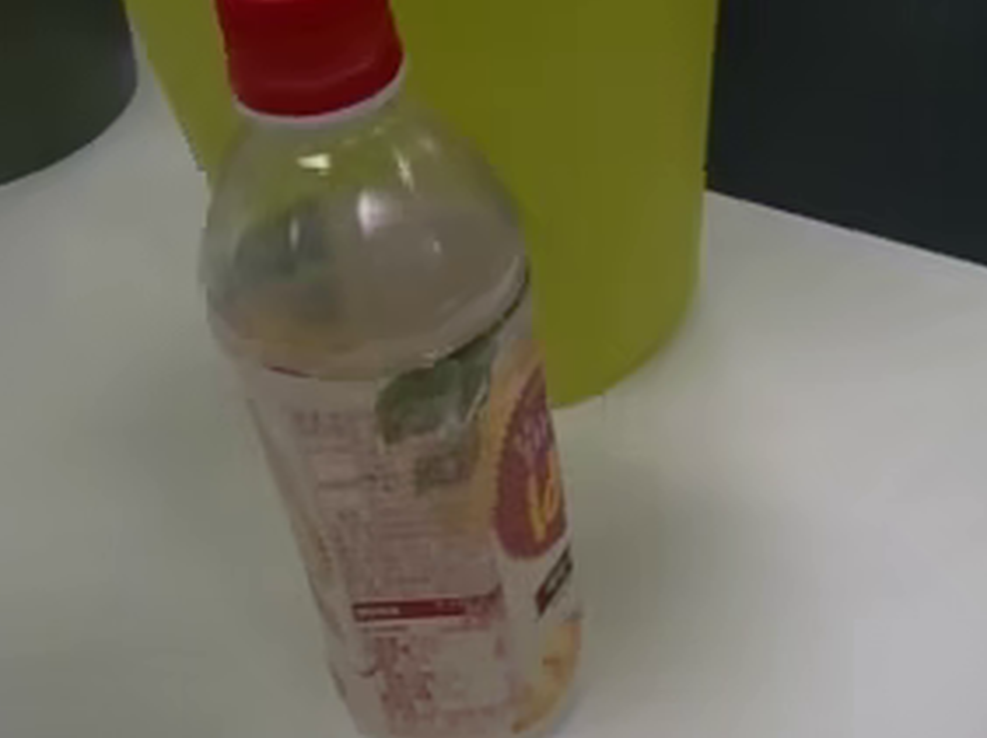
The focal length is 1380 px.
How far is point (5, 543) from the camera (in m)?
0.438
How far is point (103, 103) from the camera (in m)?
0.611
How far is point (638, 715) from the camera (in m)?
0.369
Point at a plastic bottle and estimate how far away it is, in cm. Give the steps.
Position in the image: (393, 362)
Edges: (242, 394), (531, 298)
Apparent size = sqrt((531 - 242)^2 + (394 - 298)^2) = 305 px
Actual size ≈ 6.2 cm
Distance = focal length * actual size / apparent size = 1380 * 6.2 / 305 = 28.1 cm
